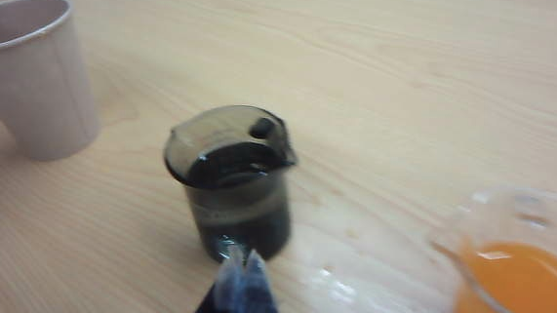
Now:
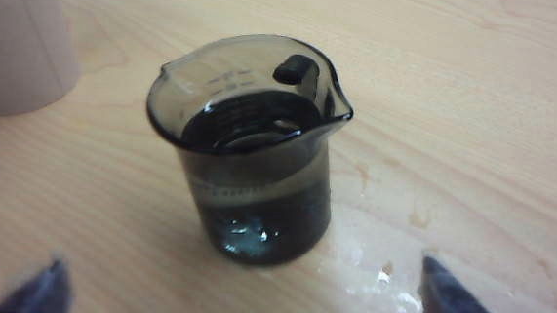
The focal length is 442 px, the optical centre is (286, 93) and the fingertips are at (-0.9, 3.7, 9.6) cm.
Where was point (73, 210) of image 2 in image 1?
[105, 231]
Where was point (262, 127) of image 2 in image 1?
[241, 169]
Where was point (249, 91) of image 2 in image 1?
[231, 143]
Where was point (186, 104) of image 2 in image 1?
[189, 154]
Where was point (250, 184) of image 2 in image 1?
[233, 210]
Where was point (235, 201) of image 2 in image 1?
[224, 221]
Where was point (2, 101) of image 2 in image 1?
[45, 151]
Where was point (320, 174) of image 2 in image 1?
[281, 201]
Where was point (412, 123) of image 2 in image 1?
[354, 163]
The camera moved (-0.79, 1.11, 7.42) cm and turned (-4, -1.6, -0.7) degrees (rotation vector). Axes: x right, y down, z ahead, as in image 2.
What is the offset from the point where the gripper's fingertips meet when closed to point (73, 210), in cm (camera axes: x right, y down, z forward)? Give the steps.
Match in image 1: (105, 231)
Lens distortion: small
With the camera's turn undone = (105, 231) rotated by (4, 1.6, 0.7) degrees = (121, 194)
Shift in x = 121 - 73 = 48 px
Pixels from centre = 121 - 286 = -165 px
Depth = (focal length * move right - pixels from centre * move ahead) / shift = (442 * (-0.79) - (-165) * 7.42) / 48 = (-349.18 - (-1224.3)) / 48 = 875.12 / 48 = 18.2 cm
Right of the camera = (x - centre x) * depth / focal length = (73 - 286) * 18.2 / 442 = -8.8 cm
Down from the camera = (y - centre y) * depth / focal length = (210 - 93) * 18.2 / 442 = 4.8 cm
Offset = (right, down, depth) - fingertips = (-8.8, 4.8, 18.2) - (-0.9, 3.7, 9.6) = (-7.9, 1.1, 8.6) cm
Would closing now pinch that exact spot? no
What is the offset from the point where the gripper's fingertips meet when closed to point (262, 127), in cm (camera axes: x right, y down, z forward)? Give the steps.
Match in image 1: (241, 169)
Lens distortion: small, but the shift is too small to rely on once the turn is undone
Estimated depth ≈ 16.3 cm
Right of the camera = (x - centre x) * depth / focal length = (262 - 286) * 16.3 / 442 = -0.9 cm
Down from the camera = (y - centre y) * depth / focal length = (127 - 93) * 16.3 / 442 = 1.3 cm
Offset = (right, down, depth) - fingertips = (-0.9, 1.3, 16.3) - (-0.9, 3.7, 9.6) = (0.0, -2.4, 6.7) cm
Would closing now pinch that exact spot? no
